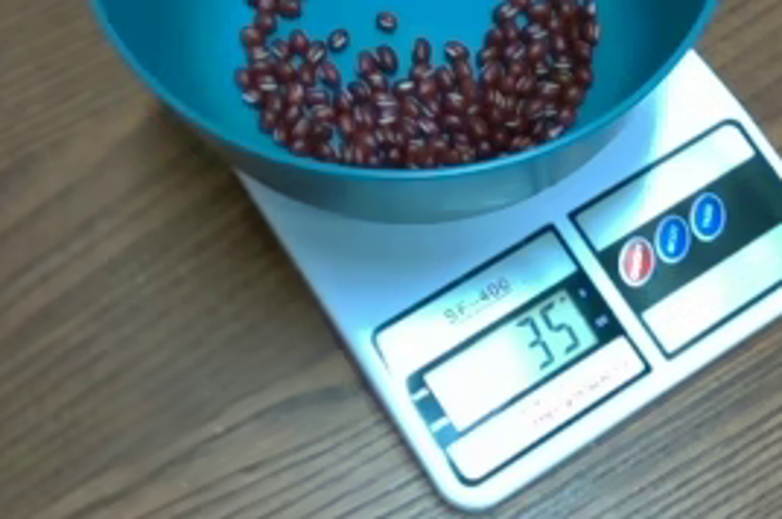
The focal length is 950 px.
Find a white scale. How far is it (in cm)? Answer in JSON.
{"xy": [529, 313], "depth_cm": 29.3}
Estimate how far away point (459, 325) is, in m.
0.290
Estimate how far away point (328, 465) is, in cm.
29.5
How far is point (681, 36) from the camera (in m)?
0.242
